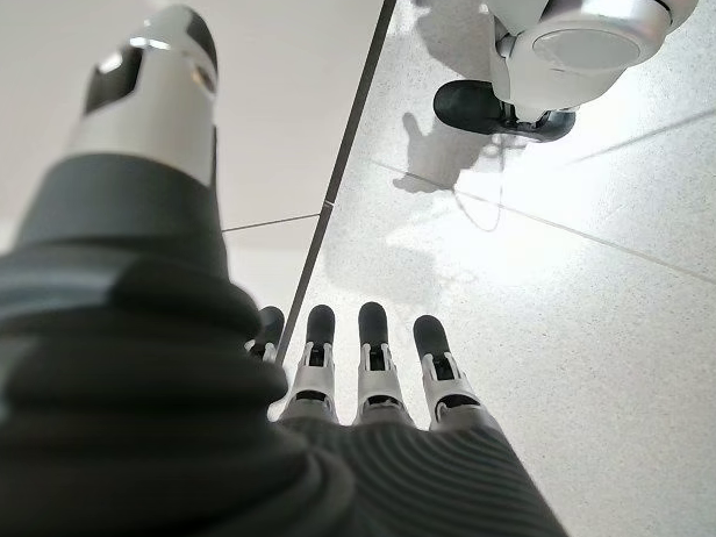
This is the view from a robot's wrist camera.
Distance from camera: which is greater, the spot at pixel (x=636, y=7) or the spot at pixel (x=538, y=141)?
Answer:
spot at pixel (x=538, y=141)
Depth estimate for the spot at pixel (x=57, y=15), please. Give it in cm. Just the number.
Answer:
18.2
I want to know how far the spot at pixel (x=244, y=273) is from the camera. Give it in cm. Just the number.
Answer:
46.6
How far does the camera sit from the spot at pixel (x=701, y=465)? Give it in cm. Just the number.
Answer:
56.7
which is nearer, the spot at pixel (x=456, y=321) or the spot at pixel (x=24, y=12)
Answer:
spot at pixel (x=24, y=12)
